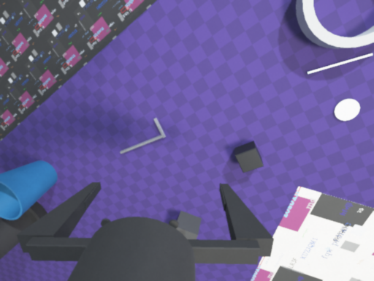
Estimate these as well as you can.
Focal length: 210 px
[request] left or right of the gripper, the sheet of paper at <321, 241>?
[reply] right
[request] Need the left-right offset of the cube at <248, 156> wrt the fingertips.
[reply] 9.5 cm to the right
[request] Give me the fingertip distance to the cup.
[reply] 24.9 cm
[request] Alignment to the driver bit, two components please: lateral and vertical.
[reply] 18.0 cm to the right, then 9.4 cm up
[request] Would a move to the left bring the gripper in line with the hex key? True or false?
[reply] true
